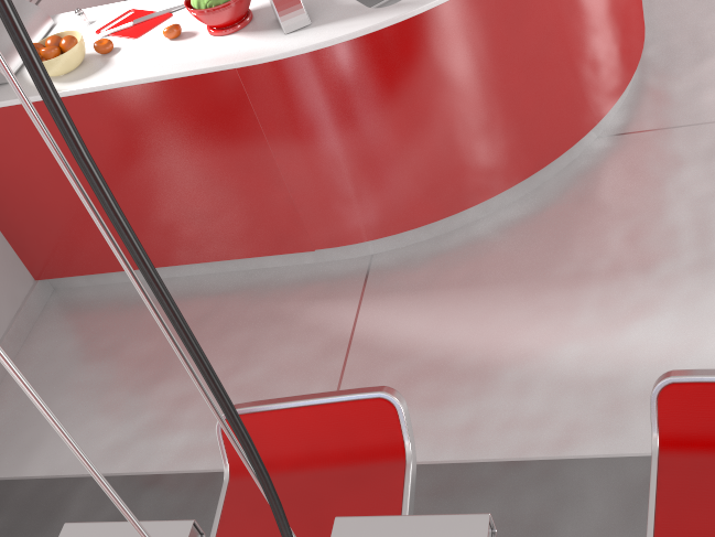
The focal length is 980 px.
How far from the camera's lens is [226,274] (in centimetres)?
378

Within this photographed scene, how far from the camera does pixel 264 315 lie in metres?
3.52

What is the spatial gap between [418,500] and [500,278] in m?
0.90

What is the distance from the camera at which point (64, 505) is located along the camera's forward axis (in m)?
3.12

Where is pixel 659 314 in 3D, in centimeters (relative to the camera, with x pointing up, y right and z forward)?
(-14, 93, 297)

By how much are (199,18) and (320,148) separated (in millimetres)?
559

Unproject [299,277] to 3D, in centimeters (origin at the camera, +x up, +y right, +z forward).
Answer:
(-3, -21, 363)

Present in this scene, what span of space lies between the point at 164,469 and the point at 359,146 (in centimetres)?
122

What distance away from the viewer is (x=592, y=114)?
358 centimetres

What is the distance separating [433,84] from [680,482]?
1793 mm

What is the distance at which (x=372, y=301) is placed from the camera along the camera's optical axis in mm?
3408

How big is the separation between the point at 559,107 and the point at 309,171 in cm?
92

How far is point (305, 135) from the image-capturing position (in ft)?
10.6

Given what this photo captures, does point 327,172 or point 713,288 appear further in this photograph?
point 327,172

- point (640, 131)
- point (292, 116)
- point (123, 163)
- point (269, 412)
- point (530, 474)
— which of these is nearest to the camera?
point (269, 412)

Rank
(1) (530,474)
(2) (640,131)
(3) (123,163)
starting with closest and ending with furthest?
(1) (530,474), (3) (123,163), (2) (640,131)

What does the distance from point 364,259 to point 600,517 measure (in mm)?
1417

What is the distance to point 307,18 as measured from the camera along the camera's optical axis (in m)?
3.11

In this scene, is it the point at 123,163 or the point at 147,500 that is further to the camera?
the point at 123,163

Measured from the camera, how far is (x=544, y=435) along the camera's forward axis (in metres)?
2.76

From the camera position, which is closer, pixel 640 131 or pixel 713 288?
pixel 713 288

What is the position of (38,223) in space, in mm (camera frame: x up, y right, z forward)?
(167, -1194, 3730)

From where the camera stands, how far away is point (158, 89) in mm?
3199
